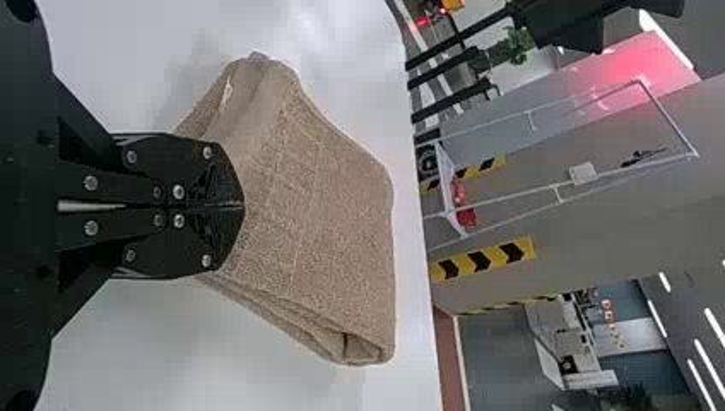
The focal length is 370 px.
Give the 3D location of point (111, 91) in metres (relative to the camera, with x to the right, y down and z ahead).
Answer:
(-0.151, -0.066, 0.216)

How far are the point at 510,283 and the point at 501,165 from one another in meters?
0.758

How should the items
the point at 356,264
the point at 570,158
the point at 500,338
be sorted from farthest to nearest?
1. the point at 500,338
2. the point at 570,158
3. the point at 356,264

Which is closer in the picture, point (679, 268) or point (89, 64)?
point (89, 64)

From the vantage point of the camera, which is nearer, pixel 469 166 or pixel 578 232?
pixel 578 232

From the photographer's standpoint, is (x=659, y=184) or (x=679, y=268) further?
(x=679, y=268)

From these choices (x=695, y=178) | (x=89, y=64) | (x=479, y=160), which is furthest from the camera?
(x=479, y=160)

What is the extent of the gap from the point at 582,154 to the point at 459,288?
3.587ft

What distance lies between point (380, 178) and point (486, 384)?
138.27 inches

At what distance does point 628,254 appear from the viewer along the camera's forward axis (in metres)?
2.075

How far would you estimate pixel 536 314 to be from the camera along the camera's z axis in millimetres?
6186

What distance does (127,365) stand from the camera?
0.168m

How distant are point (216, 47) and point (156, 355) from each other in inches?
9.56

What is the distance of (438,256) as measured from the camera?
228.4 centimetres

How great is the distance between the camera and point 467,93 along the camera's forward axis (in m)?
2.179

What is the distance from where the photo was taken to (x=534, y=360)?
212.26 inches

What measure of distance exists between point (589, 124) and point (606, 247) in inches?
28.87

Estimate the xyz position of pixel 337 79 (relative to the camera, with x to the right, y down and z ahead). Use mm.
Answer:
(-39, -160, 479)

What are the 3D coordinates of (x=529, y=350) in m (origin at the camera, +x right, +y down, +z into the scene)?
(2.325, 2.111, 5.326)

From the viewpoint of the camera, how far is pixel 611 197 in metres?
1.904

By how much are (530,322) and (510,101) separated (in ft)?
15.766

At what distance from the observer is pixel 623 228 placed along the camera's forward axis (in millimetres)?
1847

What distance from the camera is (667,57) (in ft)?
6.966
